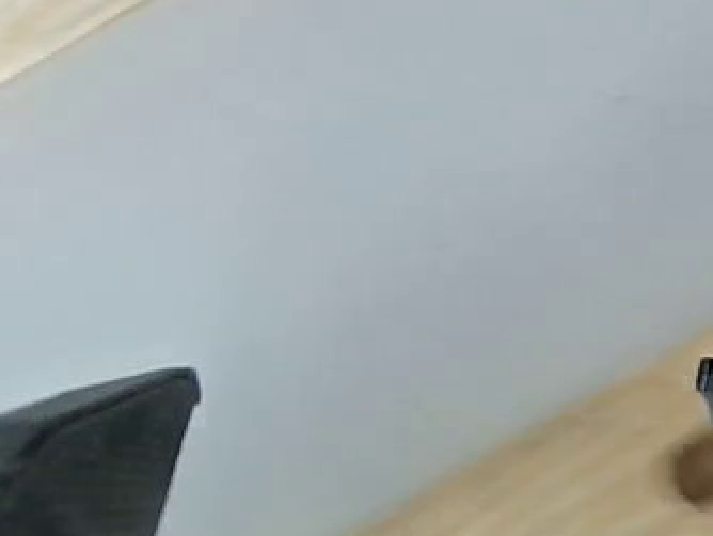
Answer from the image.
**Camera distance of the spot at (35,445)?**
71 mm.

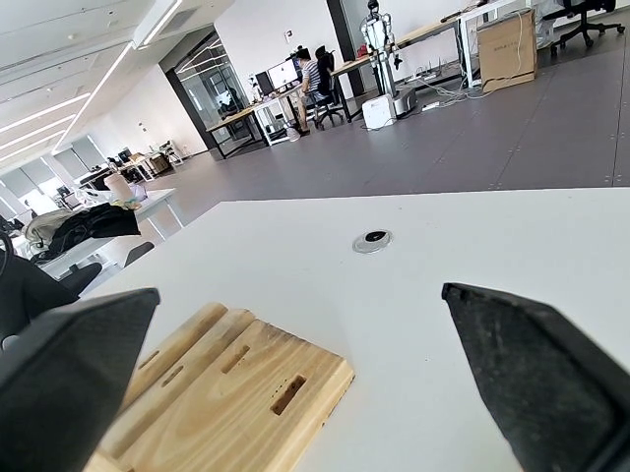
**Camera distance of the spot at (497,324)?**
72 mm.

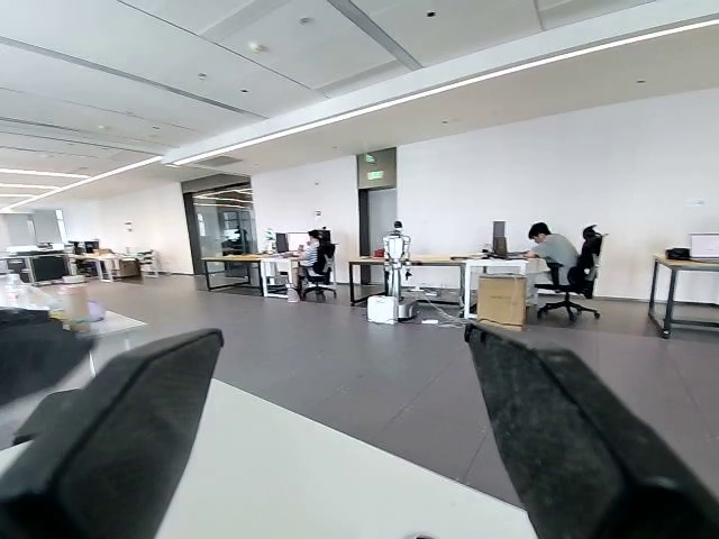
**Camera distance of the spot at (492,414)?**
86 mm.

